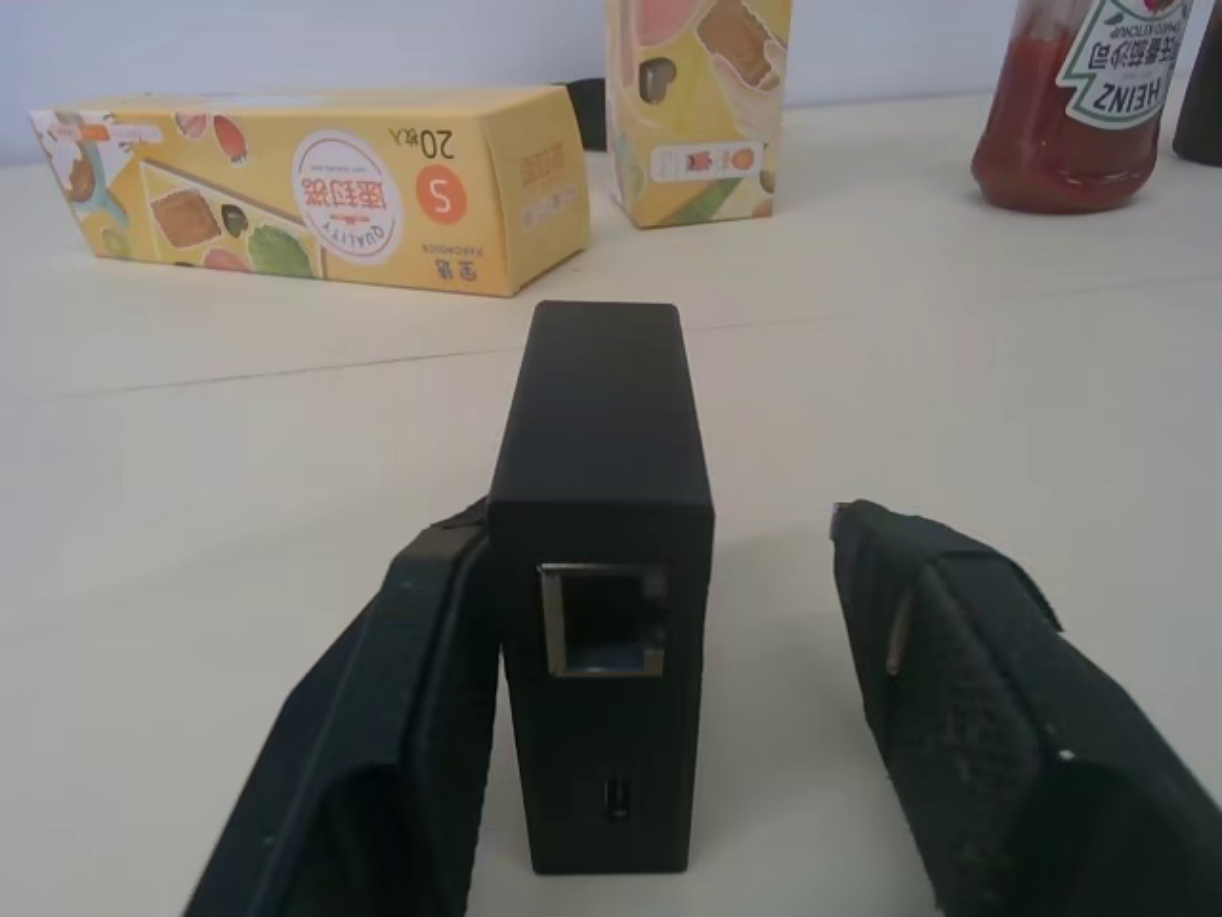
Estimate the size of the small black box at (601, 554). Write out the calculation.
Actual size ≈ 8.5 cm
Endpoints: (601, 304), (601, 872)
Apparent size = 872 - 304 = 568 px
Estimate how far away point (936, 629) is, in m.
0.072
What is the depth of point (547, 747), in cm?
8.6
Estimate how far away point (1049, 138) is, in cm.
31.3
